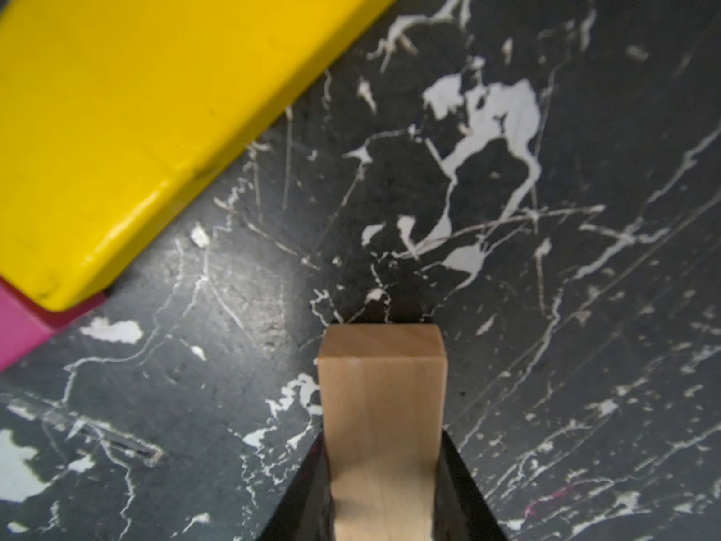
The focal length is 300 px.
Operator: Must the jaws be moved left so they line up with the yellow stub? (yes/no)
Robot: Yes.
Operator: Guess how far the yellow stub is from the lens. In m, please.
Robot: 0.045 m.
